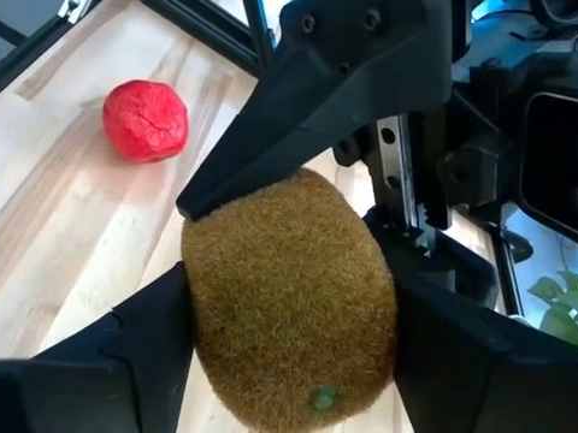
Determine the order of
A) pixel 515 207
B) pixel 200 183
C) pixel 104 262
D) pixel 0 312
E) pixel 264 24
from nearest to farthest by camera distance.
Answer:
1. pixel 200 183
2. pixel 515 207
3. pixel 0 312
4. pixel 104 262
5. pixel 264 24

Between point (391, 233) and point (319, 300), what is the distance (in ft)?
0.284

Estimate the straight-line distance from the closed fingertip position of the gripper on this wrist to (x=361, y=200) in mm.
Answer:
462

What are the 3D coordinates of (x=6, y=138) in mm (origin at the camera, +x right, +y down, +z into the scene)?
(-243, -67, 316)

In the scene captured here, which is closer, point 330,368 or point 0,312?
point 330,368

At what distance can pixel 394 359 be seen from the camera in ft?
0.294

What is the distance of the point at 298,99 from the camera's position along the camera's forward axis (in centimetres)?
10.8

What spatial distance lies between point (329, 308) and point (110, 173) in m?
0.333

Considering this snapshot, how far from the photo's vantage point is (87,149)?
356 mm

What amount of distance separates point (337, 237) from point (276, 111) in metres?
0.040

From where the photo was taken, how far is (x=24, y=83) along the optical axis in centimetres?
34.9

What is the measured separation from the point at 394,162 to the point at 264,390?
94 millimetres

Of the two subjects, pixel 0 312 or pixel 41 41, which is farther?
pixel 41 41

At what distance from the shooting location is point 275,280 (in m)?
0.085

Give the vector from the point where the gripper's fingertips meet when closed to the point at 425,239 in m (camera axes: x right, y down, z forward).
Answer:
(0.054, -0.008, 0.055)

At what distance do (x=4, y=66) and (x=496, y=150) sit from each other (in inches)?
16.29

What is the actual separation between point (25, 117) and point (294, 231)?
35.5 cm

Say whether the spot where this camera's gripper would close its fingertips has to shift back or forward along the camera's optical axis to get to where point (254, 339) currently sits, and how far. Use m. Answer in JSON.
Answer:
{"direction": "back", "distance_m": 0.027}

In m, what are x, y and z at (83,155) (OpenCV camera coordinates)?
(-0.192, -0.057, 0.351)

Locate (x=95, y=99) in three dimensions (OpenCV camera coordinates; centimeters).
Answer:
(-19.9, -12.1, 38.7)

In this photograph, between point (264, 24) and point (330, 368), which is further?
point (264, 24)

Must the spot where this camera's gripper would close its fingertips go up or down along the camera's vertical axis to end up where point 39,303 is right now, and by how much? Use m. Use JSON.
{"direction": "down", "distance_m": 0.047}

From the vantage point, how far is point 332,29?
0.111 meters

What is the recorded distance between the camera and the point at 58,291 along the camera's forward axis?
28.7 centimetres

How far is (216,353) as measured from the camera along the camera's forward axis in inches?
3.34

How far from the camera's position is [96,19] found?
1.446 ft

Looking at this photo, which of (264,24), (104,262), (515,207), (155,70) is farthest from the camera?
(264,24)
